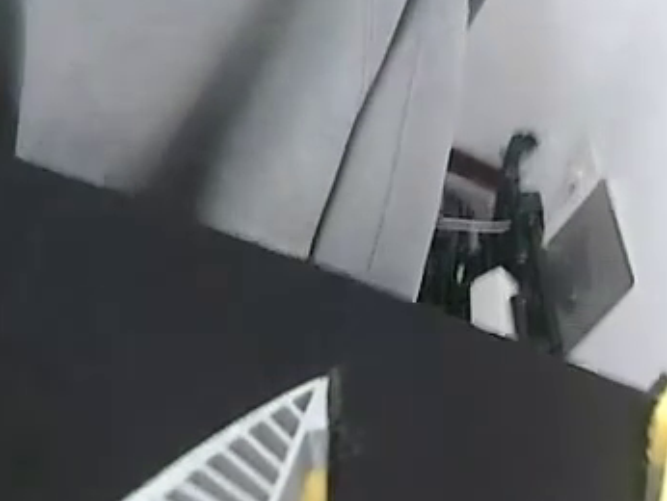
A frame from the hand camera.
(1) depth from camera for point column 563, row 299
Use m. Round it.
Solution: 1.6
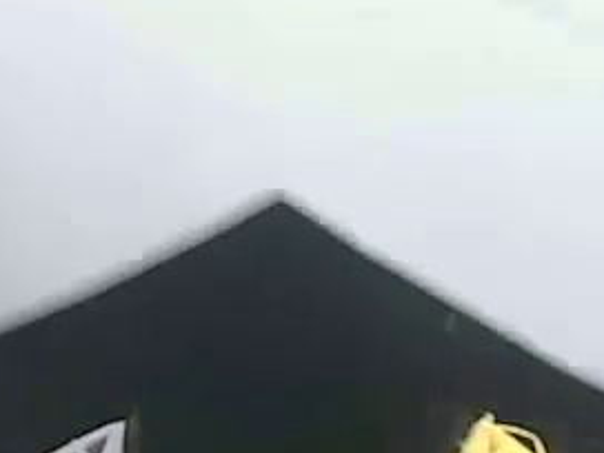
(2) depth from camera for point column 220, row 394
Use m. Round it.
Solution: 0.6
